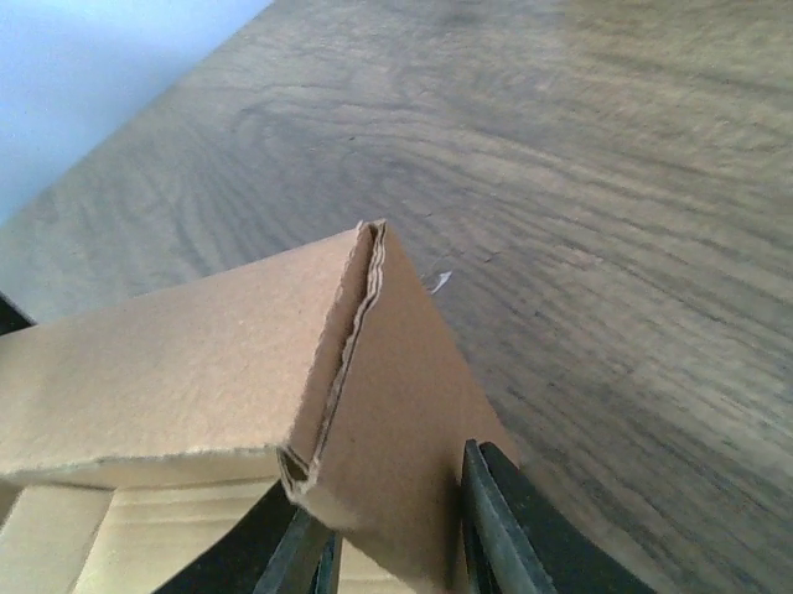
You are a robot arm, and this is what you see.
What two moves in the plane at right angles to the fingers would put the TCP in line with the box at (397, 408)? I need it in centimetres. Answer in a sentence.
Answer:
Jog 0.1 centimeters to the left and 2.0 centimeters up.
